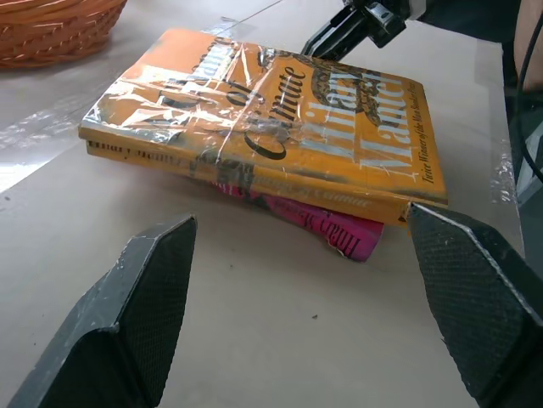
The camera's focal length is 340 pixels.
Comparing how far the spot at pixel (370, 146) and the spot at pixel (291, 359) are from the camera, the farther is the spot at pixel (370, 146).
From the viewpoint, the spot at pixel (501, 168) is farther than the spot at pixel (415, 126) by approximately 6.1 centimeters.
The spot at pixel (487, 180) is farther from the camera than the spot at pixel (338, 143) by 7.4 centimeters.
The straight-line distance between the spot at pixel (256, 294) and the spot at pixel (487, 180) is 23.6 centimeters.
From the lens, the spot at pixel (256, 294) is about 18.7 centimeters away.
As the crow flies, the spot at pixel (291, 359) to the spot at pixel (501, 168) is 27.3 centimeters.
